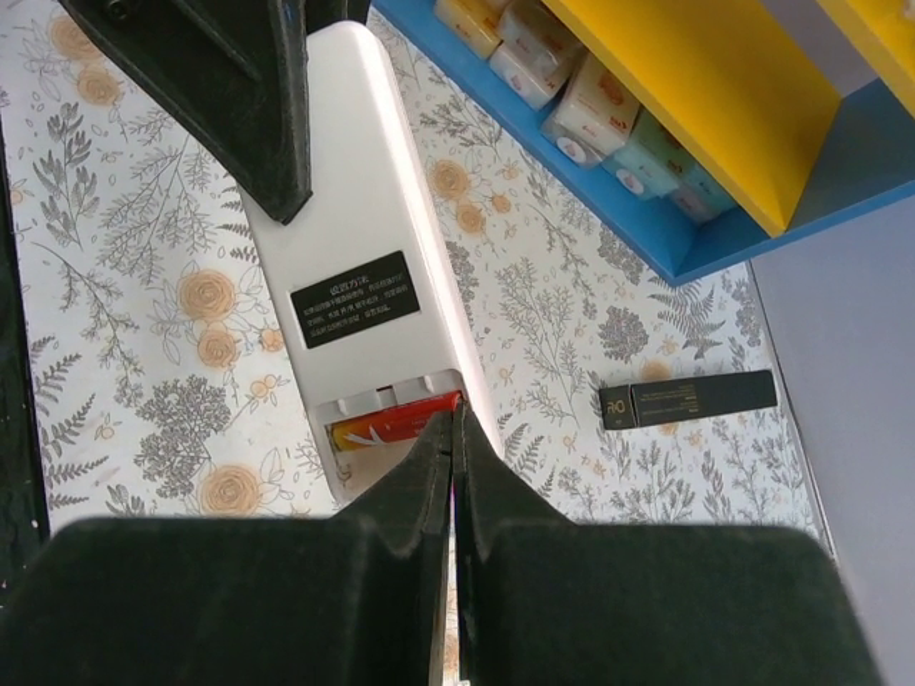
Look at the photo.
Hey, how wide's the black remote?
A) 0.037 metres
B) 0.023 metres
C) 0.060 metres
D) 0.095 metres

A

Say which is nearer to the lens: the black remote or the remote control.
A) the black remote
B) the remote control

B

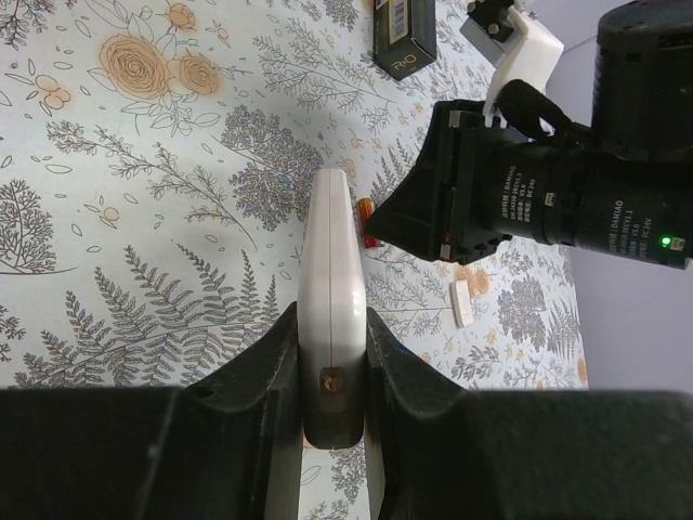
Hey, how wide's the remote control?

0.017 metres

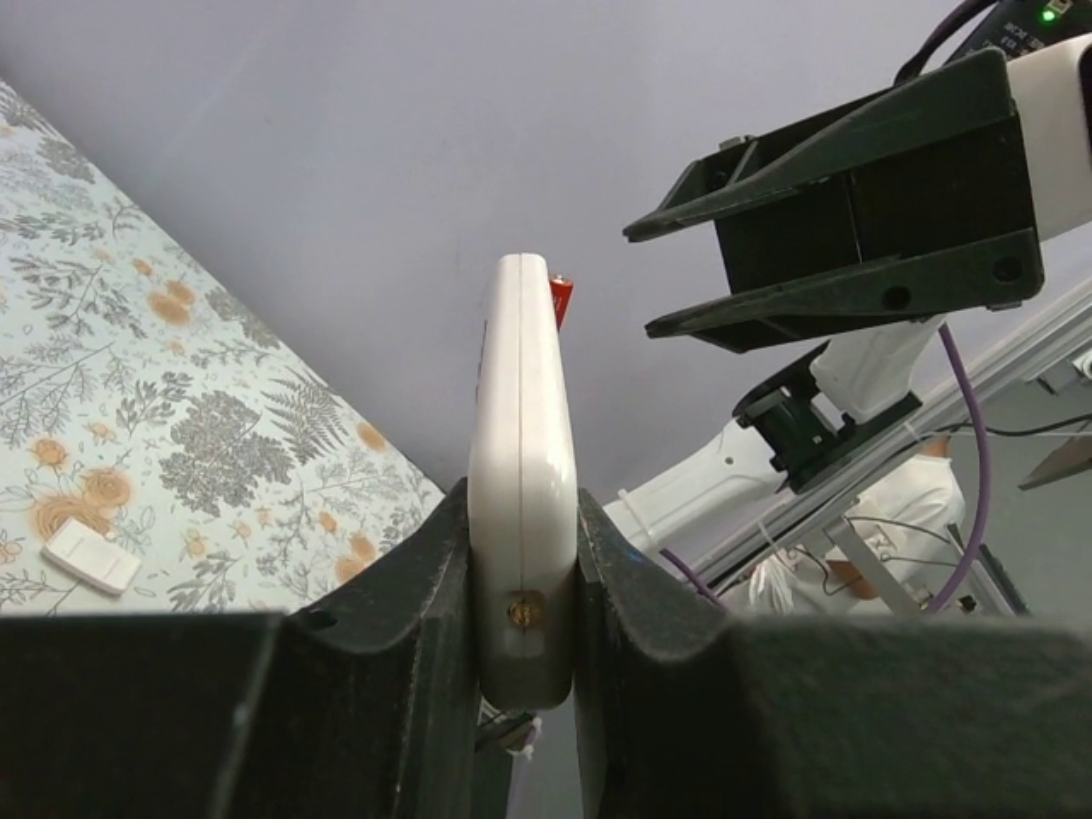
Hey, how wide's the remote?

0.016 metres

